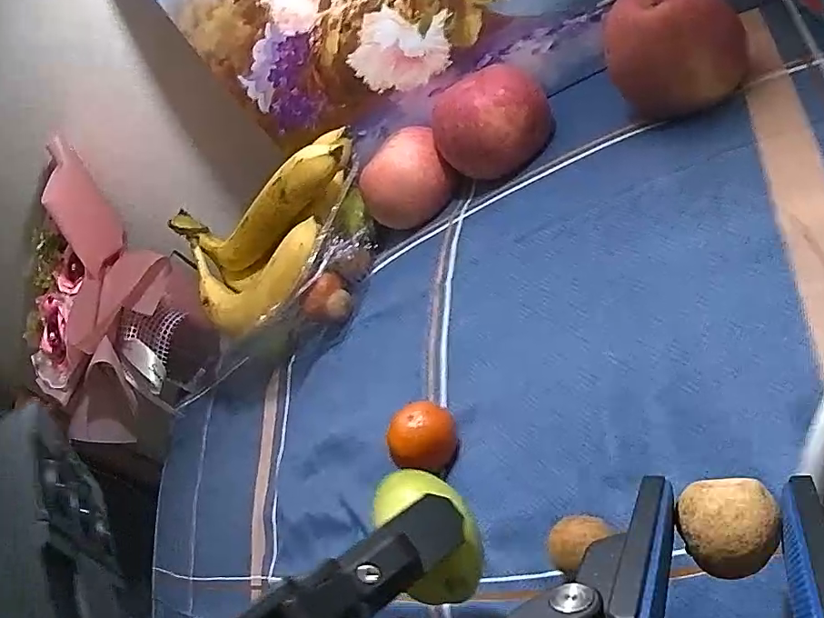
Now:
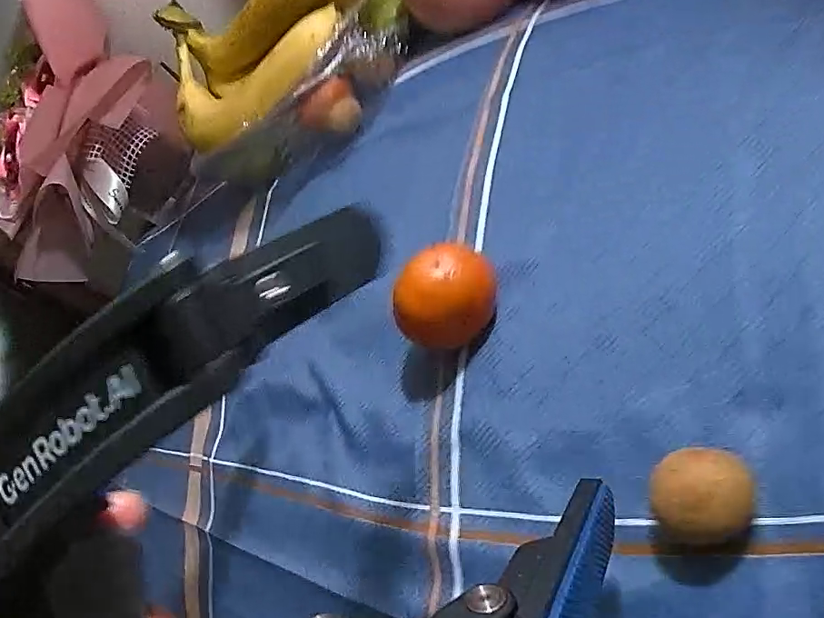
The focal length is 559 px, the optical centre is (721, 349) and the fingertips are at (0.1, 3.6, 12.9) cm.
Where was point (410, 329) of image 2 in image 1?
[401, 464]
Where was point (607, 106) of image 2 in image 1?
[515, 282]
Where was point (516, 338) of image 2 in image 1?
[474, 460]
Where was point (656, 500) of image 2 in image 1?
[552, 550]
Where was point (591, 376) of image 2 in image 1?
[520, 479]
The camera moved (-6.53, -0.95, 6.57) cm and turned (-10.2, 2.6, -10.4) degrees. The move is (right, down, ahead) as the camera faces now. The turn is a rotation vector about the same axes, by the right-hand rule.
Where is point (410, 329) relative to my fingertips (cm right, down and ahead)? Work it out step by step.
In image 1: (401, 464)
Lens distortion: too large to triangulate
Depth by eye ≈ 16.3 cm
Right of the camera ≈ -10.2 cm
Down from the camera ≈ -0.7 cm
Offset = (right, down, depth) - fingertips = (-10.2, -0.7, 16.3) - (0.1, 3.6, 12.9) = (-10.3, -4.3, 3.4) cm
Is that point where the fingertips would close? no
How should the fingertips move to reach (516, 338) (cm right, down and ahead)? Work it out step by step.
In image 1: (474, 460)
Lens distortion: too large to triangulate
Depth by eye ≈ 17.7 cm
Right of the camera ≈ -6.8 cm
Down from the camera ≈ -0.4 cm
Offset = (right, down, depth) - fingertips = (-6.8, -0.4, 17.7) - (0.1, 3.6, 12.9) = (-6.9, -4.0, 4.8) cm
Is that point where the fingertips would close? no
